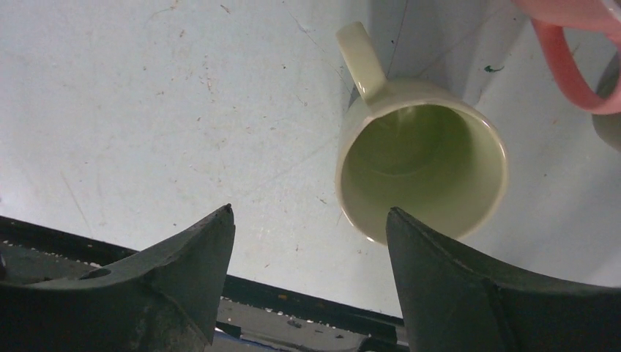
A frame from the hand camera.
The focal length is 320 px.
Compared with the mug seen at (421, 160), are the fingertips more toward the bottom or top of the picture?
bottom
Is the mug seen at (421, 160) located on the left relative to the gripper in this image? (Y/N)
N
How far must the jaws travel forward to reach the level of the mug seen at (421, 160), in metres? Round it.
~0.08 metres
